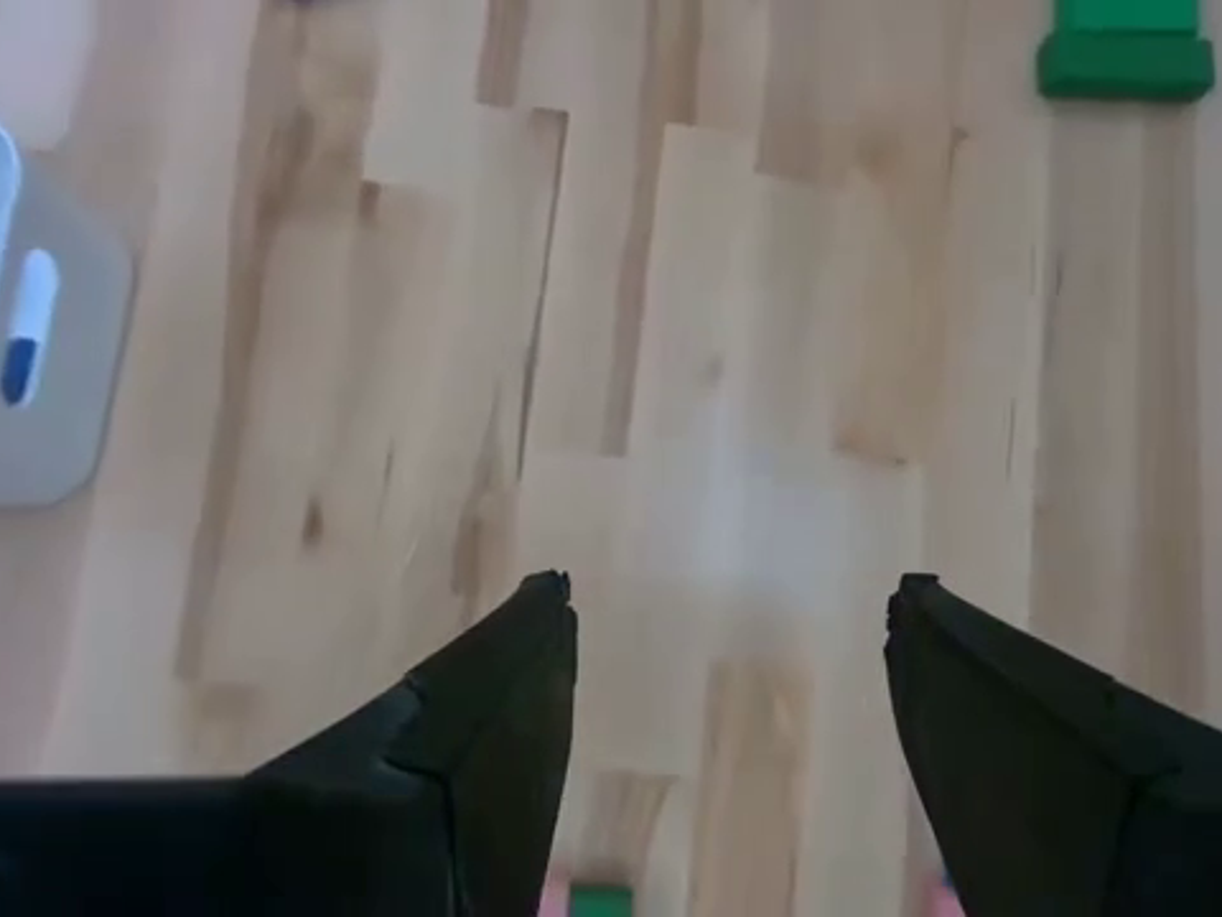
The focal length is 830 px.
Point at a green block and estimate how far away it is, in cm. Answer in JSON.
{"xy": [1095, 64], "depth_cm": 36.9}
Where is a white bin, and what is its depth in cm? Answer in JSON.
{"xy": [16, 459], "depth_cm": 29.7}
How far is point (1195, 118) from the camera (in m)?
0.381
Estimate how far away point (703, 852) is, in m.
0.332
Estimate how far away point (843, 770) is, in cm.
33.8
